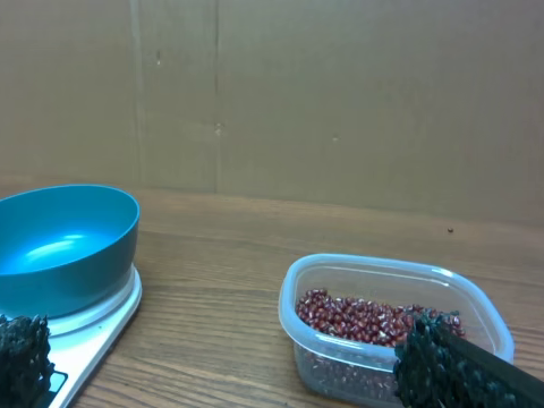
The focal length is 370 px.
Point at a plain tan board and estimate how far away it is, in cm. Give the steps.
Pixel: (180, 141)
Edges: (141, 96), (214, 95)
Size in the image = √((214 − 141)² + (96 − 95)²) = 73 px
Actual size ≈ 12.7 cm
Depth = focal length × actual size / size in the image = 370 × 12.7 / 73 = 64.4 cm
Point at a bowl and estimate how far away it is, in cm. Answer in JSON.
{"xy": [36, 253], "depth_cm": 39.4}
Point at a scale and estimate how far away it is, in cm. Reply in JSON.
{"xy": [87, 330], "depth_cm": 32.1}
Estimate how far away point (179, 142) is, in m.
0.640
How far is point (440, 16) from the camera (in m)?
0.484
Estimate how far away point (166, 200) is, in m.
0.633
